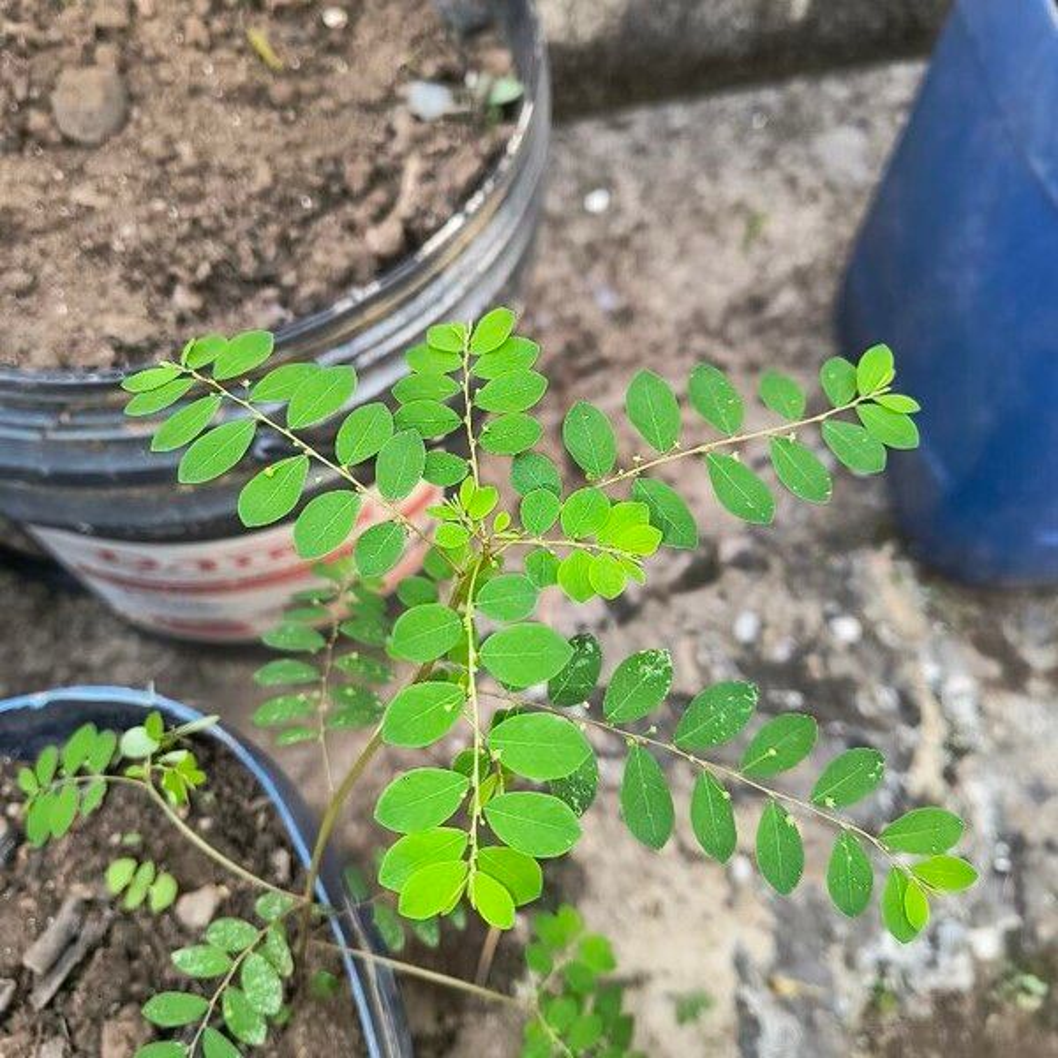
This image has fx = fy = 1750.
the green leaflet at column 646, row 799 overall length (centimetres): 2.0
estimated width of the green leaflet at column 646, row 799 (centimetres): 1.0
the small pebble at column 89, row 103 width across (centimetres): 2.0
the plant stem at column 711, row 769 camera distance (centimetres): 36.0
